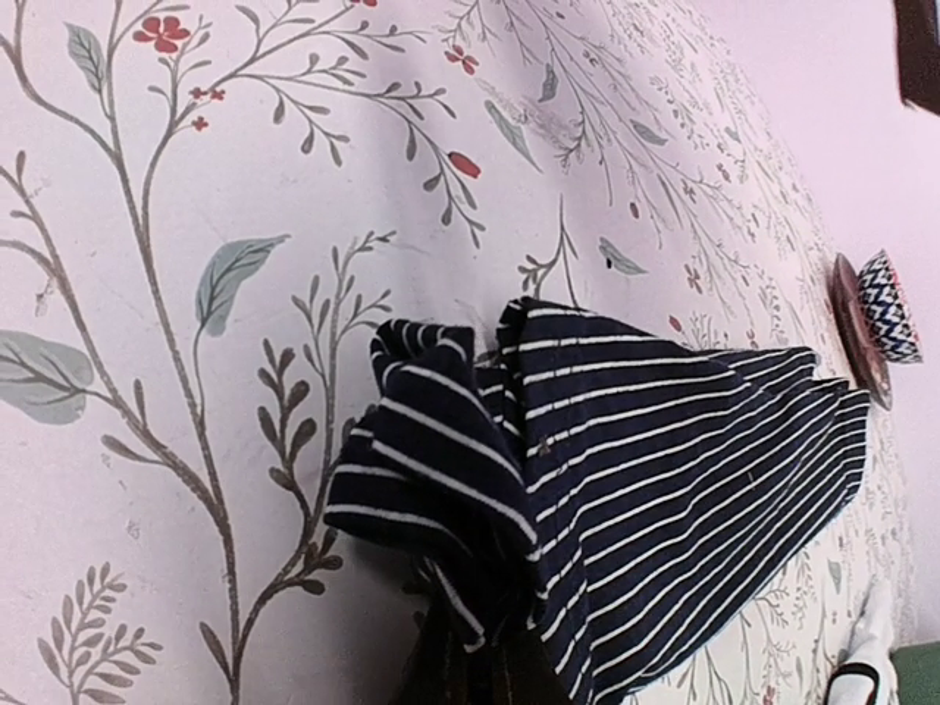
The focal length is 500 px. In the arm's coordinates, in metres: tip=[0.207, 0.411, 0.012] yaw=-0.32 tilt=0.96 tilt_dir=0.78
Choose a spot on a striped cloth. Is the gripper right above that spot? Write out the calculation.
Striped cloth: at (602, 488)
Going straight down, the gripper lands at: (462, 601)
Offset right in the picture: about 0.031 m
Offset up in the picture: about 0.024 m
Picture right, in the arm's axes = (cos(yaw), sin(yaw)) = (cos(-0.32), sin(-0.32)) = (0.949, -0.315)
Picture up, in the arm's axes = (-sin(yaw), cos(yaw)) = (0.315, 0.949)
Move = offset right * picture right + offset up * picture up = 0.031 * (0.949, -0.315) + 0.024 * (0.315, 0.949) = (0.037, 0.013) m
Target = tip + move = (0.207, 0.411) + (0.037, 0.013) = (0.244, 0.424) m
Distance to move = sqrt(0.037^2 + 0.013^2) = 0.039 m
Lined up (within 0.02 m)? 0.039 >= 0.02, so no
